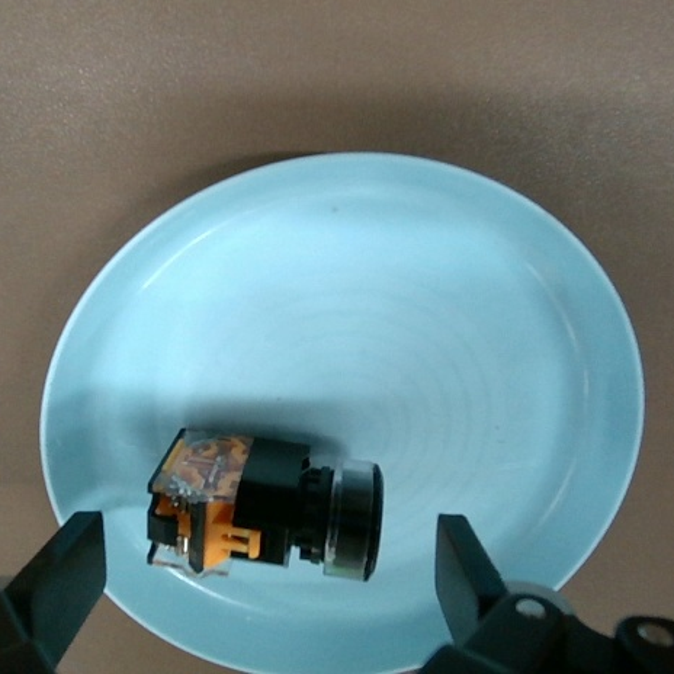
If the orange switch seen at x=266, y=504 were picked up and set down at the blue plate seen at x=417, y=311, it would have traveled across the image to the right.
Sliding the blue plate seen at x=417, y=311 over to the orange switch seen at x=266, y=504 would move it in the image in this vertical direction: down.
